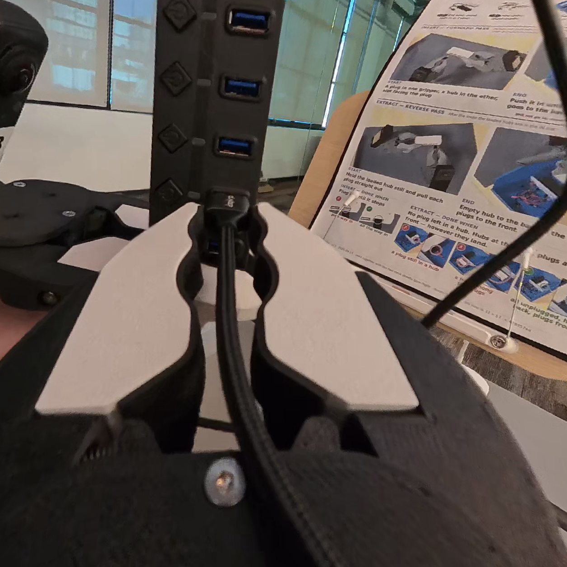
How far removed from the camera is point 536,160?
38.0 cm

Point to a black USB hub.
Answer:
[222,20]

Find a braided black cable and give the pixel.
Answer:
[232, 348]

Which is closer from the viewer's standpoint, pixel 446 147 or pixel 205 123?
pixel 205 123

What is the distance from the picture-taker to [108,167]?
283.4 cm

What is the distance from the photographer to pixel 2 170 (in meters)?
2.19

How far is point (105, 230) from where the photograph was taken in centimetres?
17.9

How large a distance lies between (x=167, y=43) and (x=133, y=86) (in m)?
3.34

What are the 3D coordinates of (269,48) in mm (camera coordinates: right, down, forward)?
(-5, -82, 116)

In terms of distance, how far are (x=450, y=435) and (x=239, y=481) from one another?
0.04m

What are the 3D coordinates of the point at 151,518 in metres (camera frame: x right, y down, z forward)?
(-0.018, 0.030, 0.050)

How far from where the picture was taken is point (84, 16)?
2.21 meters

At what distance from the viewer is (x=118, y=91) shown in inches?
105.06

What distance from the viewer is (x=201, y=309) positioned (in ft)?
0.47

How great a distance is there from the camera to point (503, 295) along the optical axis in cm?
38.7

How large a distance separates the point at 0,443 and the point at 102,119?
3.23 metres

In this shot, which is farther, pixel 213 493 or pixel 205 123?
pixel 205 123

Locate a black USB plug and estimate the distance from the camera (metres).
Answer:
(227,205), 0.133 metres

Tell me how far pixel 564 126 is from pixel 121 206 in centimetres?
41.5

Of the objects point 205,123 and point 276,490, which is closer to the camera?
point 276,490
